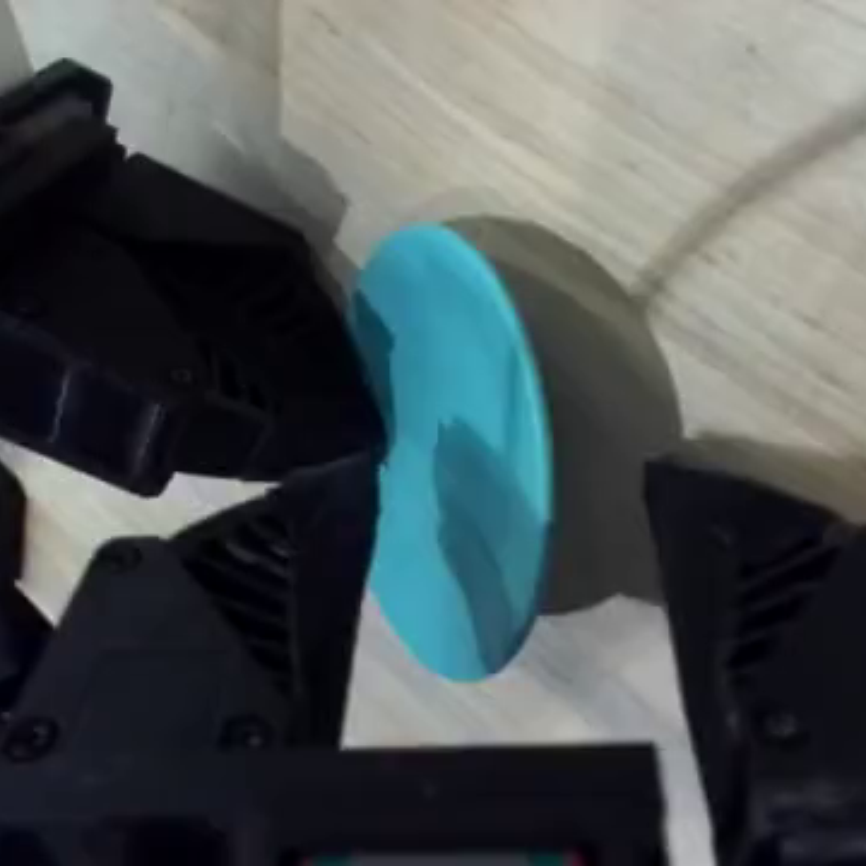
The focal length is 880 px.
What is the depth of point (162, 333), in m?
0.203
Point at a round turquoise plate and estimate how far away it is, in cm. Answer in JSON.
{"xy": [465, 482], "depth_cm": 21.9}
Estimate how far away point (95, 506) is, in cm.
38.3
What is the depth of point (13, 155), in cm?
20.2
